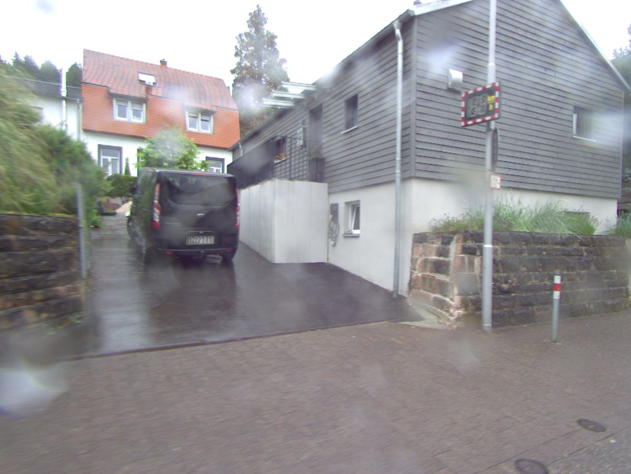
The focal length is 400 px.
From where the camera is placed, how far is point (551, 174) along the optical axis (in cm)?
889

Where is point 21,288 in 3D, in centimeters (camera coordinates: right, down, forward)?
(-330, 55, 460)

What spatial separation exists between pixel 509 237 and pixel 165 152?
19124 millimetres

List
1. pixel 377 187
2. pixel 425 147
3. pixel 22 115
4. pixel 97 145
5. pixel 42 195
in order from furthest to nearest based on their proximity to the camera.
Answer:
pixel 97 145 → pixel 377 187 → pixel 425 147 → pixel 22 115 → pixel 42 195

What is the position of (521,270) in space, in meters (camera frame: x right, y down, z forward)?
(3.26, 0.50, 6.12)

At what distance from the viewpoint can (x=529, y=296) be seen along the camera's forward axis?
6.28 meters

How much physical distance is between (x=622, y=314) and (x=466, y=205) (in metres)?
3.31

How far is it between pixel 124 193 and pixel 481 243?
17713mm

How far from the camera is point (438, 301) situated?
20.0 feet

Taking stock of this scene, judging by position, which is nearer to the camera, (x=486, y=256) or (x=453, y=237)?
(x=486, y=256)

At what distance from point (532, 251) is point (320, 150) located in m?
6.07

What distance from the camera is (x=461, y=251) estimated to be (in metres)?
5.91

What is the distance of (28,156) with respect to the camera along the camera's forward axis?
5231 mm

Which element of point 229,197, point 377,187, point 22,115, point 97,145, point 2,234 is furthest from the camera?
point 97,145

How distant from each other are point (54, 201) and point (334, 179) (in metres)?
5.82

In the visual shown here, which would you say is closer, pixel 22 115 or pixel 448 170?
pixel 22 115

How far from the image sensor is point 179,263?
319 inches

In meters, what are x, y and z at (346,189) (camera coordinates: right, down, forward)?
(0.73, -1.06, 9.23)

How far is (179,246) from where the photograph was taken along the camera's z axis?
8.10 meters

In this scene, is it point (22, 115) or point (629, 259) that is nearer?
point (22, 115)

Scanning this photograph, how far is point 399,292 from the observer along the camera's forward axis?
24.4 feet

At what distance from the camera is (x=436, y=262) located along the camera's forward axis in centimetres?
632

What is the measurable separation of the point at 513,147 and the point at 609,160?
383cm
